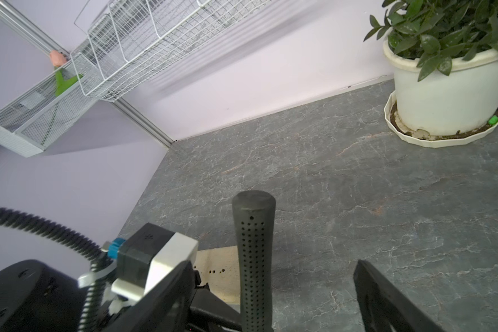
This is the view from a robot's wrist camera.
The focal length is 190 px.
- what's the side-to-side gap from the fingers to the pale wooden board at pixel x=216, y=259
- 104 millimetres to the left, roughly.
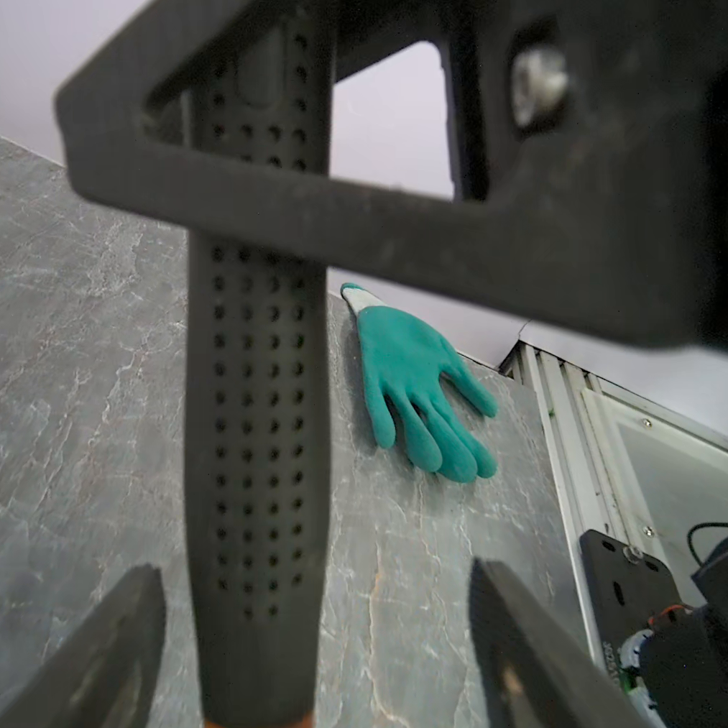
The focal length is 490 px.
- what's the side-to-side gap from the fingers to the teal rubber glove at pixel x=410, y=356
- 87 millimetres to the right, roughly.
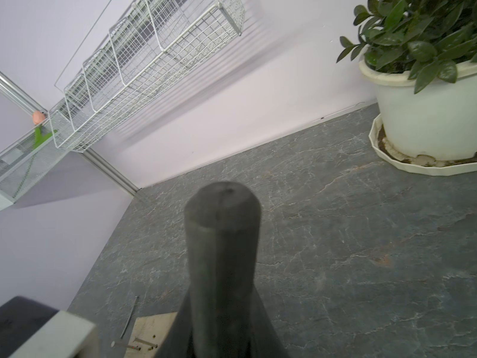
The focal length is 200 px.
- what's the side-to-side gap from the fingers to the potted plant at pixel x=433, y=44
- 202 millimetres to the right, roughly.
